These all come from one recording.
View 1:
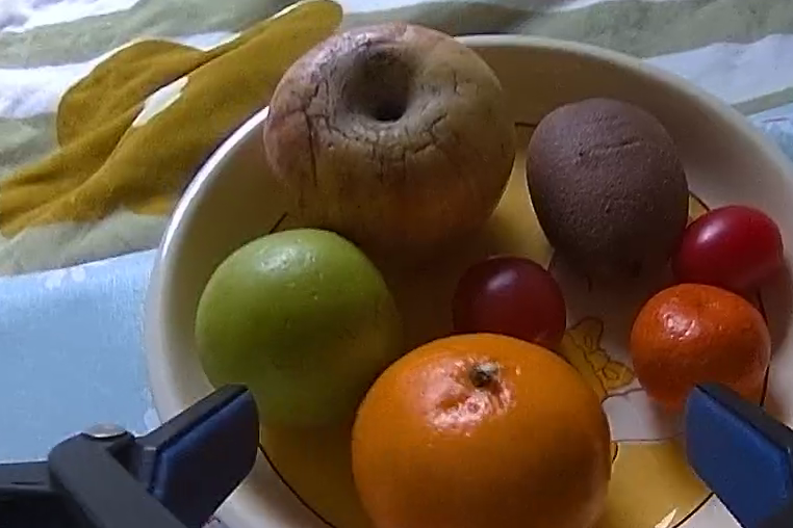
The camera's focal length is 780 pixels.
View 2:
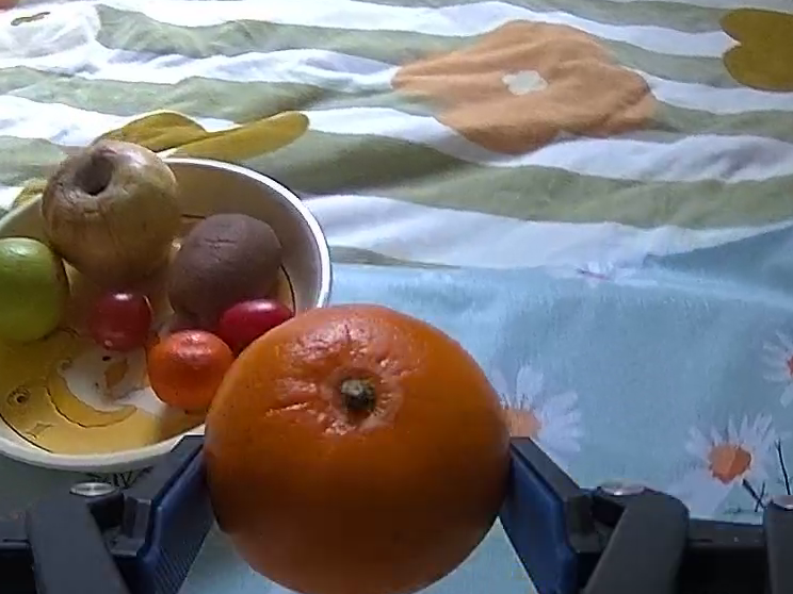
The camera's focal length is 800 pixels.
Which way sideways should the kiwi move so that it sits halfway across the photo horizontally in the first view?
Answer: Left
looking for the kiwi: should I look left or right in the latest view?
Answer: Left
